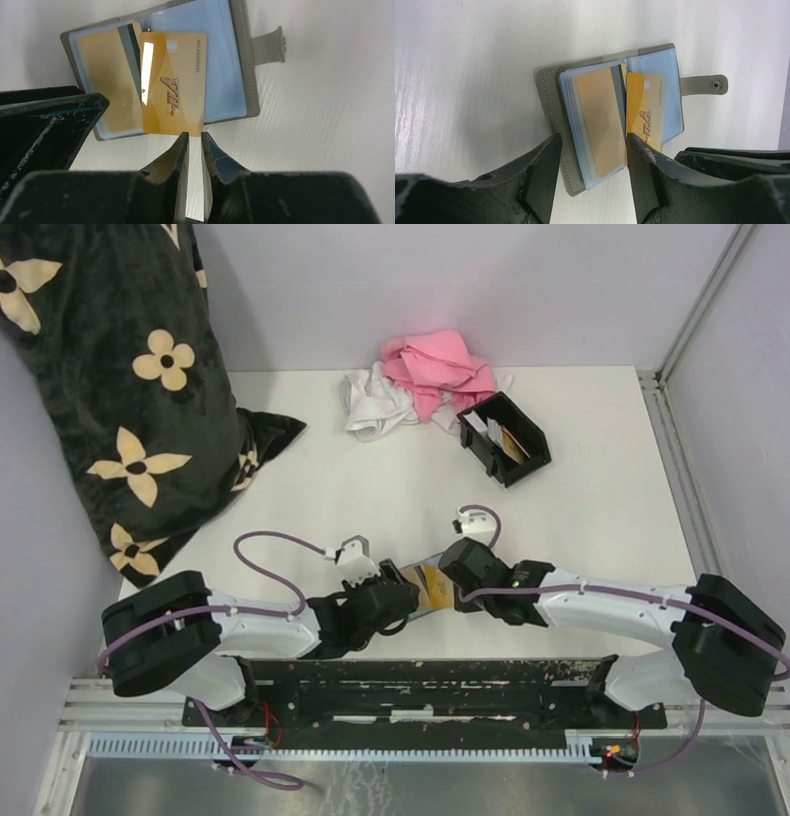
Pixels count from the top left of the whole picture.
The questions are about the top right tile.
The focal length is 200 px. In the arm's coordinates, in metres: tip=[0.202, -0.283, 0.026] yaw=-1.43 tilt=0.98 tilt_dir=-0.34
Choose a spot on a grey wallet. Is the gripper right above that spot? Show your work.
Grey wallet: at (550, 98)
Going straight down, the gripper lands at: (584, 135)
Offset right in the image ≈ -0.023 m
Offset up in the image ≈ 0.030 m
Image right, in the arm's axes = (cos(yaw), sin(yaw)) = (cos(-1.43), sin(-1.43)) = (0.140, -0.990)
Image up, in the arm's axes = (-sin(yaw), cos(yaw)) = (0.990, 0.140)
Move = offset right · image right + offset up · image up = -0.023 · (0.140, -0.990) + 0.030 · (0.990, 0.140) = (0.026, 0.027) m
Target = tip + move = (0.202, -0.283) + (0.026, 0.027) = (0.228, -0.256) m
Length of the move = √(0.026² + 0.027²) = 0.037 m
Lined up (within 0.02 m)? 0.037 ≥ 0.02, so no
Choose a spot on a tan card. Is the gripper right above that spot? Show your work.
Tan card: at (597, 117)
Going straight down, the gripper lands at: (584, 135)
Offset right in the image ≈ 0.012 m
Offset up in the image ≈ 0.014 m
Image right, in the arm's axes = (cos(yaw), sin(yaw)) = (cos(-1.43), sin(-1.43)) = (0.140, -0.990)
Image up, in the arm's axes = (-sin(yaw), cos(yaw)) = (0.990, 0.140)
Move = offset right · image right + offset up · image up = 0.012 · (0.140, -0.990) + 0.014 · (0.990, 0.140) = (0.016, -0.010) m
Target = tip + move = (0.202, -0.283) + (0.016, -0.010) = (0.218, -0.293) m
Length of the move = √(0.016² + (-0.010)²) = 0.019 m
Lined up (within 0.02 m)? 0.019 < 0.02, so yes
